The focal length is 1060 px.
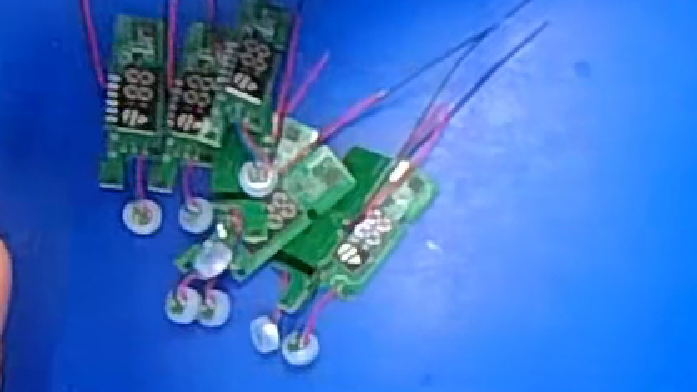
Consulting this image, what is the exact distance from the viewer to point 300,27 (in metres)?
0.261

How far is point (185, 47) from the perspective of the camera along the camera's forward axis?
0.848 ft

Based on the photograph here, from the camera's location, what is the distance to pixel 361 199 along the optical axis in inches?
9.52

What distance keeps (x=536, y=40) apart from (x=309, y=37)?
0.055m

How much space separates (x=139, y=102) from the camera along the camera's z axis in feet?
0.827

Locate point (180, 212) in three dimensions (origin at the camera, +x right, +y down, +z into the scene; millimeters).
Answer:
(-37, 4, 243)

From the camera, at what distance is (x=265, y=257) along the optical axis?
0.792ft

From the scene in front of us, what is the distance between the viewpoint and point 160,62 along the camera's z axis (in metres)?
0.257

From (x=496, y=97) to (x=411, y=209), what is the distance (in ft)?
0.115

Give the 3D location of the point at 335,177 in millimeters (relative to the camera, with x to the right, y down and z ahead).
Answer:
(-3, -4, 243)

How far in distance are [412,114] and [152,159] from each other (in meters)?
0.061

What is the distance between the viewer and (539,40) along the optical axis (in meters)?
0.257

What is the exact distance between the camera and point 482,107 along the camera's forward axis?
25.4cm

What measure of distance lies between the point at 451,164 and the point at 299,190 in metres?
0.036

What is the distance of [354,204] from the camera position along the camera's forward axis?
242 millimetres

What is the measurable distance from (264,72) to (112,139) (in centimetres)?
3.8

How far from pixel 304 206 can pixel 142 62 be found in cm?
5.3

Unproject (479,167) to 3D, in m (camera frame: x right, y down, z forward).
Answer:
(0.031, -0.007, 0.248)
